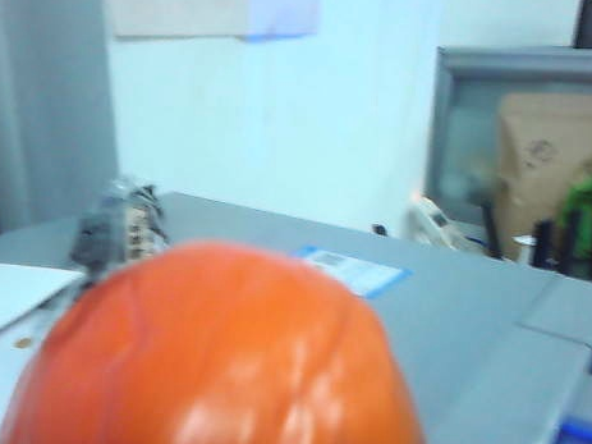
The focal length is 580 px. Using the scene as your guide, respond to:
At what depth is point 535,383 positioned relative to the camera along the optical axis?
0.689ft

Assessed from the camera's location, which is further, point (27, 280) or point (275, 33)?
point (275, 33)

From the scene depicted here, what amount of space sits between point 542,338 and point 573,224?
49.0 centimetres

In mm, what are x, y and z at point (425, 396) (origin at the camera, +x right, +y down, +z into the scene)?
(44, 59, 198)

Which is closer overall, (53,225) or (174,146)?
(53,225)

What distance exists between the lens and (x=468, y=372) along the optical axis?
0.702 ft

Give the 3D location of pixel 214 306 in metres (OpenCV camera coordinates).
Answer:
(-0.013, 0.013, 0.091)

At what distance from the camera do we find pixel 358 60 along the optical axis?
783 mm

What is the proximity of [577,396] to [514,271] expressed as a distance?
4.23 inches

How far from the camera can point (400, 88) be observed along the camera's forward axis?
0.878 metres

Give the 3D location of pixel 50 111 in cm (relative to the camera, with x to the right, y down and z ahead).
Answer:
(-25.0, -11.2, 58.8)

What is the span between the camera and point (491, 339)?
239 millimetres

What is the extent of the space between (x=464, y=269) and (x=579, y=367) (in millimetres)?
96

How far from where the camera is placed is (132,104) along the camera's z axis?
531mm

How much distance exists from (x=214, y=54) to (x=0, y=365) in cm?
45.0

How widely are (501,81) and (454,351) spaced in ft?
3.053

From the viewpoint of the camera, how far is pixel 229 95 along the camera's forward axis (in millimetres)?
617

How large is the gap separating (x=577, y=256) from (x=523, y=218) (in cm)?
12.6

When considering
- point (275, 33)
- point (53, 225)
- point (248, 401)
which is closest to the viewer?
point (248, 401)

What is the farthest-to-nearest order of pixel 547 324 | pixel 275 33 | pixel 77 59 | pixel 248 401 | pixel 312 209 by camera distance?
pixel 312 209 → pixel 275 33 → pixel 77 59 → pixel 547 324 → pixel 248 401

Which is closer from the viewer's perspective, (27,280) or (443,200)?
(27,280)

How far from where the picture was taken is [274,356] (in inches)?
3.36

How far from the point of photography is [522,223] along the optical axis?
0.933 meters
